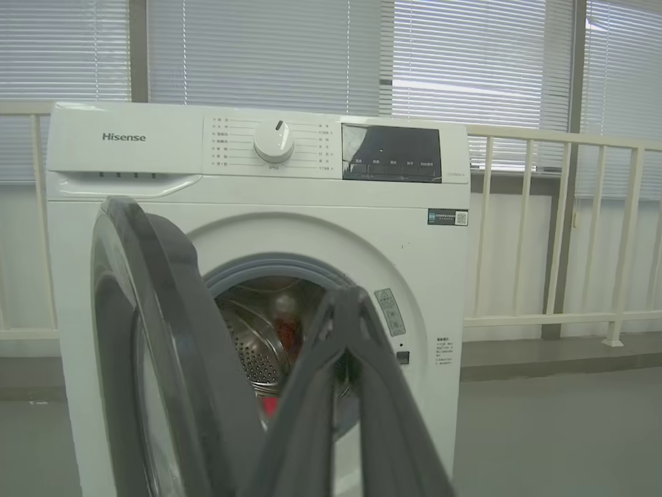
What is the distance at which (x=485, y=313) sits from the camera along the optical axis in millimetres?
1607

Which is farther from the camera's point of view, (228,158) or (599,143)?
(599,143)

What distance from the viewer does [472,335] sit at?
1.655 metres

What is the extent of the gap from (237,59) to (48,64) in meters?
0.727

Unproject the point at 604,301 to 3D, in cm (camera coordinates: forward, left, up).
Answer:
(153.7, -133.5, -26.0)

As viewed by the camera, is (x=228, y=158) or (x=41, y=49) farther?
(x=41, y=49)

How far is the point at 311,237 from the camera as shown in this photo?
0.504m

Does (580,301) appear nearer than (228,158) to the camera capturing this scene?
No

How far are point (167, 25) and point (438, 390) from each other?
1.616 meters

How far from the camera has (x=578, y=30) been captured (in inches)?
58.28

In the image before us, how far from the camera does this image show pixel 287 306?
0.878m

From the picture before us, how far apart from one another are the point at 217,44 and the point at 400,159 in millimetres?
1250

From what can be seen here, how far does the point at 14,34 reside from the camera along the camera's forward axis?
1.302m

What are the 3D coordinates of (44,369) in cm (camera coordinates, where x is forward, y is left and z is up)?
(140.9, 122.3, -51.6)

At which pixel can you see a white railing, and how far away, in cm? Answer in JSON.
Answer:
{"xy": [594, 228], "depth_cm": 148.7}

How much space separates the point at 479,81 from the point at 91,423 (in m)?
1.744

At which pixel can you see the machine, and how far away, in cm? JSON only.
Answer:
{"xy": [249, 158], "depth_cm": 47.3}

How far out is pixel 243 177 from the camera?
0.473 metres

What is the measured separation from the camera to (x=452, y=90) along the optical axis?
58.44 inches
